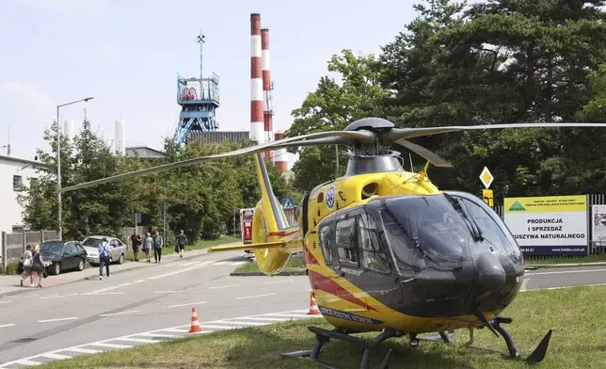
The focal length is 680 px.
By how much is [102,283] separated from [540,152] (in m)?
20.3

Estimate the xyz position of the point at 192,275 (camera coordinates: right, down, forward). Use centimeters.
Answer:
(-501, 412, 3088)

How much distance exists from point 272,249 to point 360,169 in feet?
11.6

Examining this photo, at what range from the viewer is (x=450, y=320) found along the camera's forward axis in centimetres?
815

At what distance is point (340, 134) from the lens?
389 inches

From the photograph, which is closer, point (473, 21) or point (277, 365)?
point (277, 365)

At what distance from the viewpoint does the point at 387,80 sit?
40594mm

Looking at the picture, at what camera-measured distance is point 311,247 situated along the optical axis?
1052 cm

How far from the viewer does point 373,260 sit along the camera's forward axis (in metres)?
8.60

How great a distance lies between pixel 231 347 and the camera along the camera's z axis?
440 inches

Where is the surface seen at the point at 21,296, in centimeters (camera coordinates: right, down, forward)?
(-998, 395, 2411)

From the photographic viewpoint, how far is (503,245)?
27.7 ft

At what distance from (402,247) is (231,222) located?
6334 centimetres

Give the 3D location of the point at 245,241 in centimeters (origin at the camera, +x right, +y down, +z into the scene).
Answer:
(-306, 301, 3600)

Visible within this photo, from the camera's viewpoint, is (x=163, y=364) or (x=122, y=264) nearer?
(x=163, y=364)

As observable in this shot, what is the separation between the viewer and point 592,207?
25.2 m

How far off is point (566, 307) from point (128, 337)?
8710 millimetres

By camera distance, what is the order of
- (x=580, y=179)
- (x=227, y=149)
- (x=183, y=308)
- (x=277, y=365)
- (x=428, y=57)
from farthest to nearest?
(x=227, y=149) > (x=428, y=57) > (x=580, y=179) > (x=183, y=308) > (x=277, y=365)

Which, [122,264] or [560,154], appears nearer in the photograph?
[560,154]

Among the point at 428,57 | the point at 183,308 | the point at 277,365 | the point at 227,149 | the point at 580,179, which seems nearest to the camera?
the point at 277,365

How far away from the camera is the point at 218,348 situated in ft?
36.7

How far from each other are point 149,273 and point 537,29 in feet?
70.1

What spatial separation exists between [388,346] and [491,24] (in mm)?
23940
